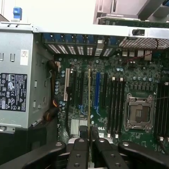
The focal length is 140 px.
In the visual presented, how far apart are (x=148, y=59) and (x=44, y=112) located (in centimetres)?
28.2

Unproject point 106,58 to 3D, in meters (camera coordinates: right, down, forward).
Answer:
(0.059, -0.069, 0.373)

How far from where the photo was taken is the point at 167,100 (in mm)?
367

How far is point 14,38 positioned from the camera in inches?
9.06

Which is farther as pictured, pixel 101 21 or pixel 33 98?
pixel 101 21

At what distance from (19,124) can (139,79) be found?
0.296 m

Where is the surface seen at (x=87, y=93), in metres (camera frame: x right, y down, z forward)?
(0.008, 0.025, 0.375)

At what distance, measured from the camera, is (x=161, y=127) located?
368 millimetres

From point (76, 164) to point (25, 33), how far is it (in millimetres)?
223

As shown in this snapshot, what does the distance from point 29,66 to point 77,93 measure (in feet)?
0.552

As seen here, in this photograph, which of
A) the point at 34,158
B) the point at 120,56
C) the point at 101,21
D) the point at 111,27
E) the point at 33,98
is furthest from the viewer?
the point at 120,56

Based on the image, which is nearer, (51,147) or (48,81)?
(51,147)

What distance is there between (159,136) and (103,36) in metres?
0.293

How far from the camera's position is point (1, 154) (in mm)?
233

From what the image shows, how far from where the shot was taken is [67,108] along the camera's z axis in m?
0.371

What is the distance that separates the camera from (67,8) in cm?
39.4

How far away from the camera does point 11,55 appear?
23.1 cm

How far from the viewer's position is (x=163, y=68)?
0.370 meters

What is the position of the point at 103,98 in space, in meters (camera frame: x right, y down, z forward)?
(0.051, 0.038, 0.371)

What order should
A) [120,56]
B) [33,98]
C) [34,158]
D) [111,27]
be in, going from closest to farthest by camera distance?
[34,158]
[111,27]
[33,98]
[120,56]

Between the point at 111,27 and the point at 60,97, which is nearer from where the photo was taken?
the point at 111,27

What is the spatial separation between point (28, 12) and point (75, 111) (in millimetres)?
315

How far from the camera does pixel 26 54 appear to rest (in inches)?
9.12
